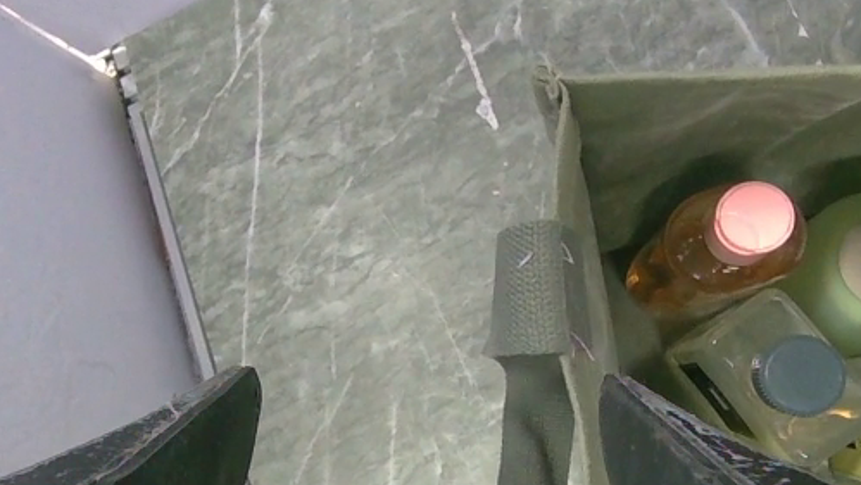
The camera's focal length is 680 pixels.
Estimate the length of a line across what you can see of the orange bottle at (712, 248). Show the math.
True size ≈ 5.1 cm
Edge pixels: (687, 199), (738, 297)
Size in pixels = √((738 - 687)² + (297 - 199)²) = 110 px
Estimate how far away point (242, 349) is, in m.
0.542
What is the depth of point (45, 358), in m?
0.425
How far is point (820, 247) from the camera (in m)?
0.341
